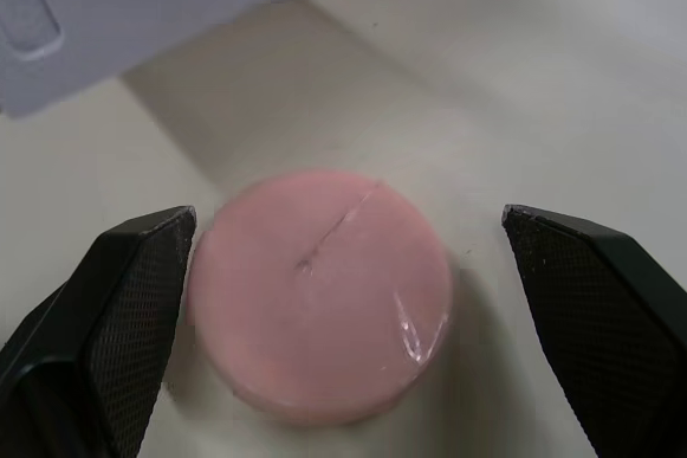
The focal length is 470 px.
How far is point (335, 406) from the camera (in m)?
0.084
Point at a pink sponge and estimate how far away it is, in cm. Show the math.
Position in the image: (321, 285)
Edges: (244, 191), (398, 397)
Size in the image = √((398 − 244)² + (397 − 191)²) = 257 px
Physical size ≈ 5.4 cm
Depth = focal length × physical size / size in the image = 470 × 5.4 / 257 = 9.9 cm
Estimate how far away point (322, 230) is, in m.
0.103
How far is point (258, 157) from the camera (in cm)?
13.6
